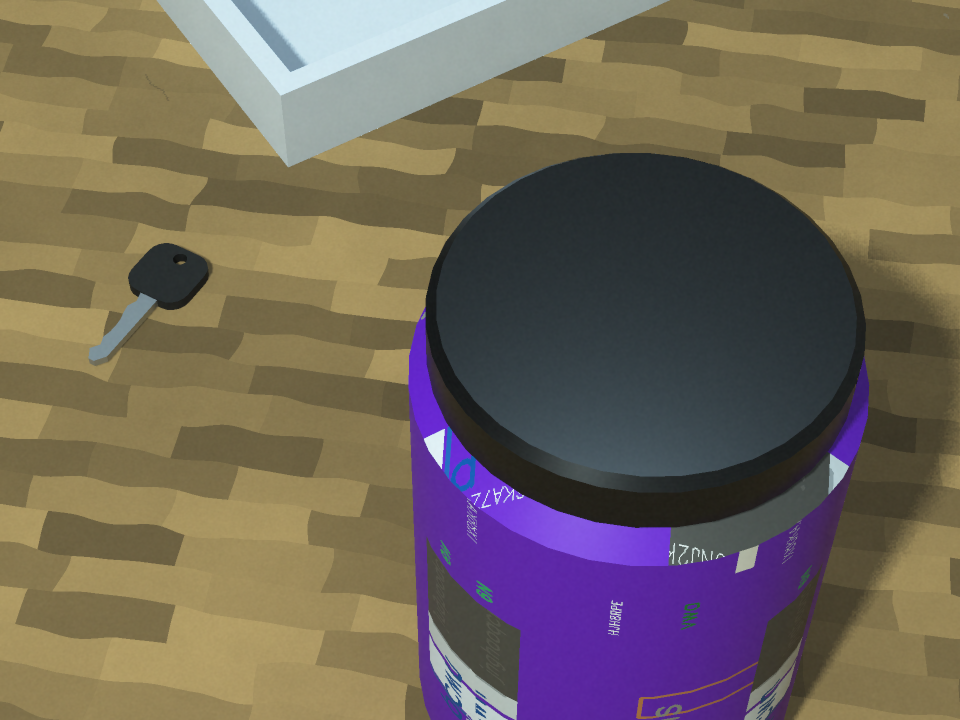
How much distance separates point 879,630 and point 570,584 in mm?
147

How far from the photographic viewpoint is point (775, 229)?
0.37 meters

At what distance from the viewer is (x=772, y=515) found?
346 millimetres

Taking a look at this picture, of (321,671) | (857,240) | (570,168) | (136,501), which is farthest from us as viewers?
(857,240)

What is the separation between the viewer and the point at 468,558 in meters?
0.37

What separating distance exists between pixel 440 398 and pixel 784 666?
105 mm

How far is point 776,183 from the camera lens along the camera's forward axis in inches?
22.20

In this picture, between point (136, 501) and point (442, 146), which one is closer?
point (136, 501)

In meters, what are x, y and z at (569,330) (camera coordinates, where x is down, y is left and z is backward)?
(-0.005, -0.016, -0.350)

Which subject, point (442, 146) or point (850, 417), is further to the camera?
point (442, 146)

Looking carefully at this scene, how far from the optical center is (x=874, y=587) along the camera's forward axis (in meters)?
0.48

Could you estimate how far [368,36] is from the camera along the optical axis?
597mm

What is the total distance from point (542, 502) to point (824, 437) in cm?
5.1

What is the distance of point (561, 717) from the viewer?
1.286 feet

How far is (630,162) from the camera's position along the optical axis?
376 mm

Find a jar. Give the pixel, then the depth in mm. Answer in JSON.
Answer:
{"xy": [629, 444], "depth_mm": 334}

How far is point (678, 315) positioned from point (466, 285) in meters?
0.04

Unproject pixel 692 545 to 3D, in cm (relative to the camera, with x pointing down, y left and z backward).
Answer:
(3.3, -3.8, -34.3)
